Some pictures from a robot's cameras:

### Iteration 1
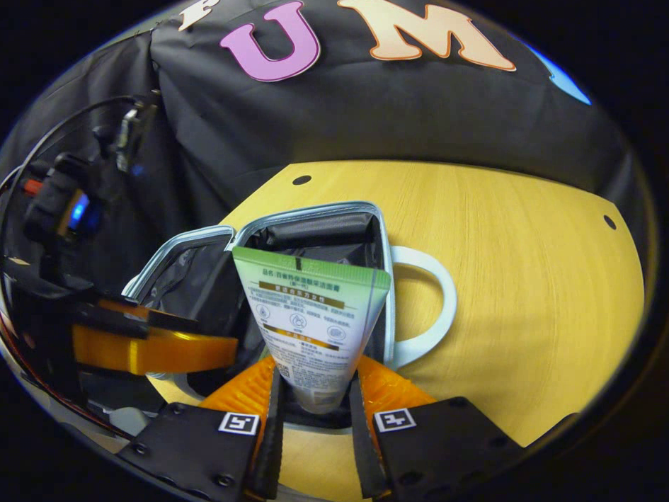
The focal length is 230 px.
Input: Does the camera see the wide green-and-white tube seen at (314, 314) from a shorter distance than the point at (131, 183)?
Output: yes
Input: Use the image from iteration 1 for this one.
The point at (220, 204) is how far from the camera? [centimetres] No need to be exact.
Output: 83 centimeters
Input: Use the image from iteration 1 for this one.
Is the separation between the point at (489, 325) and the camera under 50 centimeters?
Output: yes

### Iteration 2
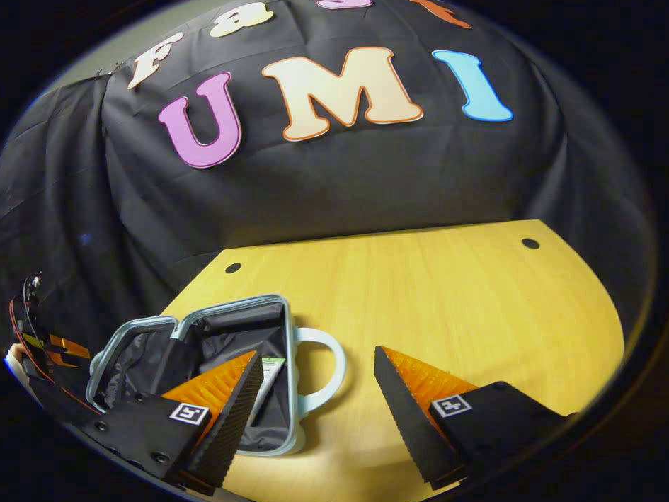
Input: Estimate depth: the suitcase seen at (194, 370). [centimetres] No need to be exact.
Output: 27 centimeters
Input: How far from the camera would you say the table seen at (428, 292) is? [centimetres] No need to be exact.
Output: 42 centimeters
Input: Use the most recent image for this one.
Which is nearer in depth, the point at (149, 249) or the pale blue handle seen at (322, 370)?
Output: the pale blue handle seen at (322, 370)
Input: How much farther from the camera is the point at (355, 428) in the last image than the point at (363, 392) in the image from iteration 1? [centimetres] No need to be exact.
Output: 12 centimeters
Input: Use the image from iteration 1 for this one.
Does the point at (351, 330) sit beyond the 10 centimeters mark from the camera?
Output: no
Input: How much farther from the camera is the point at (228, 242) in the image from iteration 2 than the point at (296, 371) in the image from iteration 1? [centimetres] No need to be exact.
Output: 61 centimeters
